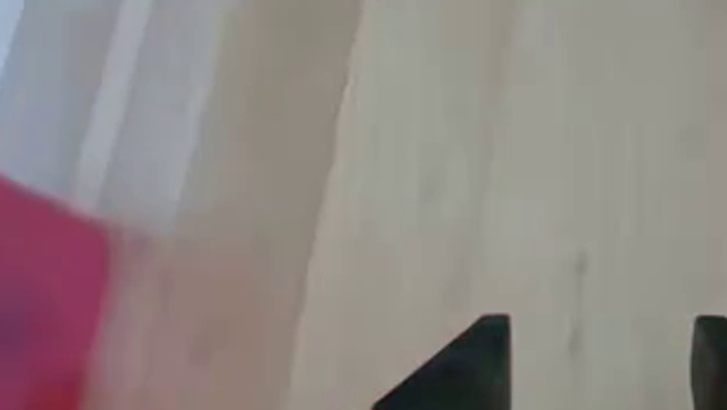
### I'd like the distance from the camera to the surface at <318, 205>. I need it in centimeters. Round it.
22 cm from the camera.

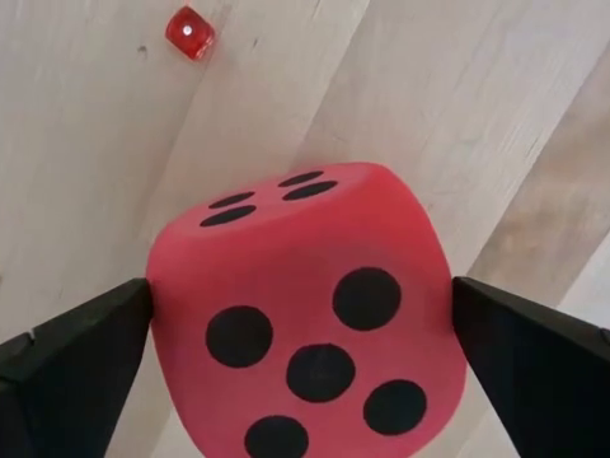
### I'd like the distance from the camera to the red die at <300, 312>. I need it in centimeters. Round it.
10 cm from the camera.

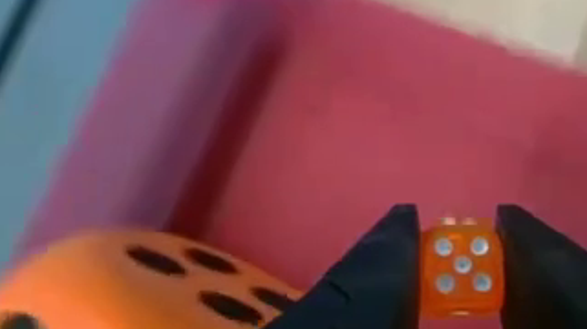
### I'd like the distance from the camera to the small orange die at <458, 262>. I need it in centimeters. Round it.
9 cm from the camera.

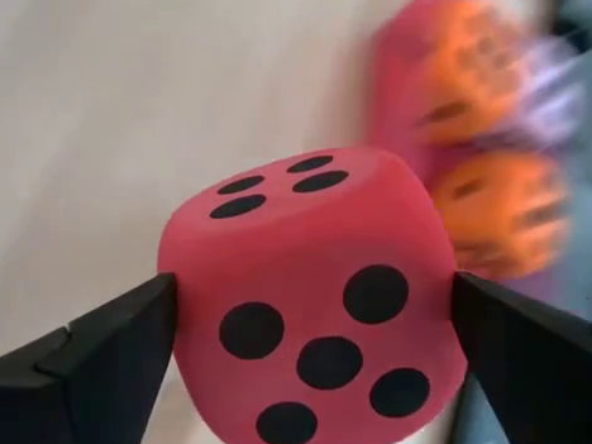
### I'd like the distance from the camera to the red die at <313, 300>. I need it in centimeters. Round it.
10 cm from the camera.

